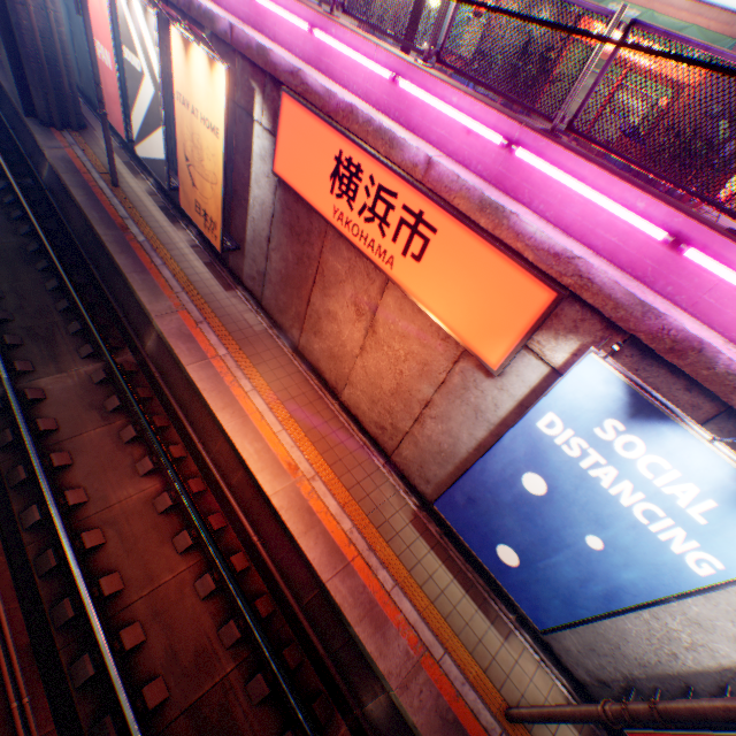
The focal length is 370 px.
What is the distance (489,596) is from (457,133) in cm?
865

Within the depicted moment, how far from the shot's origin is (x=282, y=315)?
10477mm

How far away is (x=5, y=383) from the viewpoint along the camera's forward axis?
8680 mm

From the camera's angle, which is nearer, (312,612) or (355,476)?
(312,612)

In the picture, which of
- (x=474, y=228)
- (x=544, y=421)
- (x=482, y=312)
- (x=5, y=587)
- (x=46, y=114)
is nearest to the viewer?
(x=544, y=421)

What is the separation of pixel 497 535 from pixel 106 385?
9874 mm

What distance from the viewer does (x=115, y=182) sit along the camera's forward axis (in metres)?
13.3

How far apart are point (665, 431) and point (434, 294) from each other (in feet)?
11.9

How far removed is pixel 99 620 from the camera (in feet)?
20.7

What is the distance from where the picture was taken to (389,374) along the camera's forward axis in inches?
312

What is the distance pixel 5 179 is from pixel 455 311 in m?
18.0

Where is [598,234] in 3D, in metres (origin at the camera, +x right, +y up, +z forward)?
(2.91, 1.69, 4.65)

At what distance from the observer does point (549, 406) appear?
15.8ft

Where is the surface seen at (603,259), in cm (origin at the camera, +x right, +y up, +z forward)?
(300, 139, 470)

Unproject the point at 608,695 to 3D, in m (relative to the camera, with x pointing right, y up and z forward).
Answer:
(4.23, -5.74, 6.46)

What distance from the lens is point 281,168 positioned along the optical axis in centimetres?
812

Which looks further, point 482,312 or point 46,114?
point 46,114

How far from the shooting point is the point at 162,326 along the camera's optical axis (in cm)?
986

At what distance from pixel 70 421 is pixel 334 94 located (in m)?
9.10

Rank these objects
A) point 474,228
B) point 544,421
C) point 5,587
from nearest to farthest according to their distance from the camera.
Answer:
point 544,421, point 474,228, point 5,587

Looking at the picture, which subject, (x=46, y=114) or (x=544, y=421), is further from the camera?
(x=46, y=114)

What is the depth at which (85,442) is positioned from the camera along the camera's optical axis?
27.9 feet

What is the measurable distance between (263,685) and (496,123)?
32.3 ft
